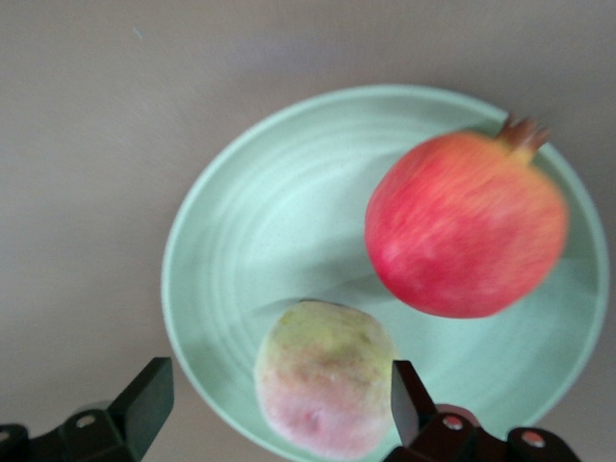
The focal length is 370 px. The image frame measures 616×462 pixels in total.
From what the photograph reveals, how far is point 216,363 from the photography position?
0.756ft

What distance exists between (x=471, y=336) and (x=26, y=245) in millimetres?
278

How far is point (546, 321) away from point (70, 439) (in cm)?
22.5

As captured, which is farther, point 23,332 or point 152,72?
point 23,332

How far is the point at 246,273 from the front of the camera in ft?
0.721

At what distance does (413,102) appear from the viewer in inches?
6.87

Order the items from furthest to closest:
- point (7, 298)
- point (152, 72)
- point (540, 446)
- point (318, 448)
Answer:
point (7, 298), point (152, 72), point (318, 448), point (540, 446)

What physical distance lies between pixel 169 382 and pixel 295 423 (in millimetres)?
59

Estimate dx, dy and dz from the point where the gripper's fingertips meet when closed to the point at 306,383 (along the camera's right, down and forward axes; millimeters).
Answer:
(9, 7, 0)

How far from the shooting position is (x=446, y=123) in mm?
181

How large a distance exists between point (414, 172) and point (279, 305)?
0.120m

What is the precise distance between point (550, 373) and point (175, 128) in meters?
0.249

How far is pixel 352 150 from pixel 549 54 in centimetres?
10.3

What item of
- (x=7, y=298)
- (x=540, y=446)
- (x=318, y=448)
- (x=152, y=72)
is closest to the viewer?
(x=540, y=446)

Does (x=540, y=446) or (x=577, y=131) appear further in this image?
(x=577, y=131)

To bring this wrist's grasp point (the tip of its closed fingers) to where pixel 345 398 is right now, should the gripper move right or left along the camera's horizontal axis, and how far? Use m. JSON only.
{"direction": "right", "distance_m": 0.026}

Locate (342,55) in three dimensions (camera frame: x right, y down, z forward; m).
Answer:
(0.016, -0.088, 0.183)

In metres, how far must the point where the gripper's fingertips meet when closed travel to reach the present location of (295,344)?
0.013

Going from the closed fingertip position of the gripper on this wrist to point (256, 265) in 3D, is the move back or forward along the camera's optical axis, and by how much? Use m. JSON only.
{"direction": "forward", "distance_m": 0.055}

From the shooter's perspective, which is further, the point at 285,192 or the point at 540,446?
the point at 285,192

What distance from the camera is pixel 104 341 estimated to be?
248 mm

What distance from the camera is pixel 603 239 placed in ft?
0.664

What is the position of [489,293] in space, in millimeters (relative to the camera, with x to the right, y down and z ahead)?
(68, 23, 140)

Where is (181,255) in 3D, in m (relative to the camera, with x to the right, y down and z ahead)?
(-0.072, 0.013, 0.206)

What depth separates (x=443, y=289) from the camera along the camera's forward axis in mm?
142

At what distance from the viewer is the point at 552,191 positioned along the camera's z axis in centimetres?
13.6

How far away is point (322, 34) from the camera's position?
18.1 cm
